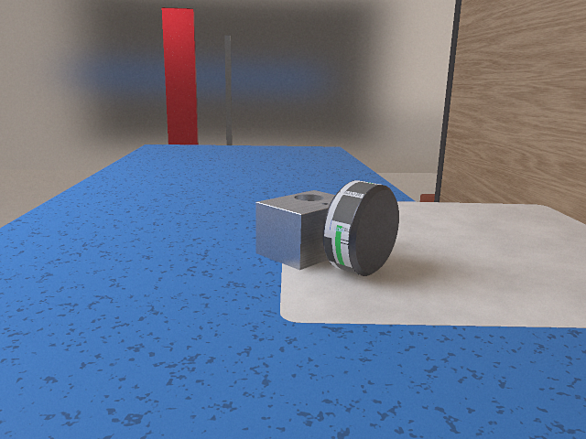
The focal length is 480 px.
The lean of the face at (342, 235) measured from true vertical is 5 deg.
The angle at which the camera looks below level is 16 deg.
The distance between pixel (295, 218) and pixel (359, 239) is 2.7 inches.
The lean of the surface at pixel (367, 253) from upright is 0 deg.
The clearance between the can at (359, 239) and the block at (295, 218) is 0.7 inches.
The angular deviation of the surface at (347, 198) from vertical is 51 deg.
